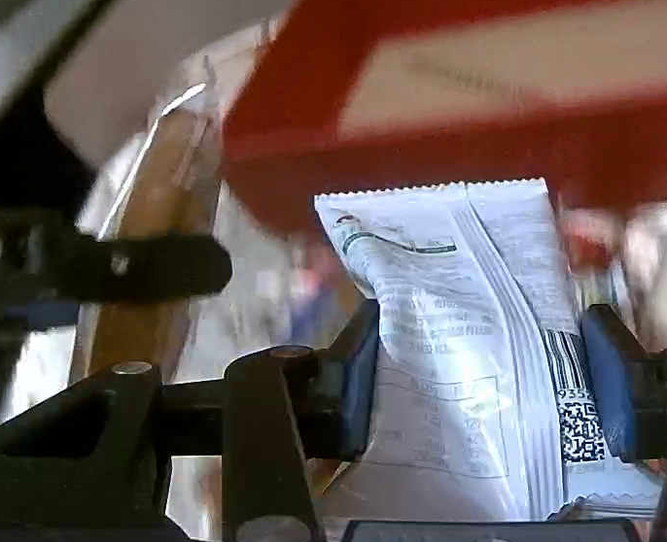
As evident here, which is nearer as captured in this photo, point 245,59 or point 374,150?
point 374,150

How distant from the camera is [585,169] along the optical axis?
294mm

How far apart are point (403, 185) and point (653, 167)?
0.384 feet

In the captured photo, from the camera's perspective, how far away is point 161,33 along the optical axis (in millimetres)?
585

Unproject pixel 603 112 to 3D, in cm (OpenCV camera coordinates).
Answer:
(10.5, -6.1, 26.5)

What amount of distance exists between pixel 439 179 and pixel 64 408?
26.0 cm

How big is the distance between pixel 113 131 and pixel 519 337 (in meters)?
0.482

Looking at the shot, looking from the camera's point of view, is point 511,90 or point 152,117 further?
point 152,117

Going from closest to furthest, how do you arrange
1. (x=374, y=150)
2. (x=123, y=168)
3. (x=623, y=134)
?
(x=623, y=134)
(x=374, y=150)
(x=123, y=168)

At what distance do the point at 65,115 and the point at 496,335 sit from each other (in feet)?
1.513

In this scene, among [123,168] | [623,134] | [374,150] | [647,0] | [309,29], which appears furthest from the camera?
[123,168]

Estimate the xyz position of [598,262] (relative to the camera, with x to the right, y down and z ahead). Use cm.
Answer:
(11.5, -0.2, 30.2)

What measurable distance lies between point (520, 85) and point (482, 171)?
111mm

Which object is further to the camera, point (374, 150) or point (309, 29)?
point (309, 29)

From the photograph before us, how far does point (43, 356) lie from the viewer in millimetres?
460

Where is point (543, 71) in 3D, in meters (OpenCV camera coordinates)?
(0.120, -0.115, 0.396)

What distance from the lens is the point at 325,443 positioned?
0.105 meters

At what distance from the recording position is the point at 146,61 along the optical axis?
574 mm

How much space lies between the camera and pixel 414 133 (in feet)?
1.017

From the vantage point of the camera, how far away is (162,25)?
584 mm

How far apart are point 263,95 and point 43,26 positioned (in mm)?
247

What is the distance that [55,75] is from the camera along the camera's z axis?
50.5 centimetres

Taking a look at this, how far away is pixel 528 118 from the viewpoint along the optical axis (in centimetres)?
28.0
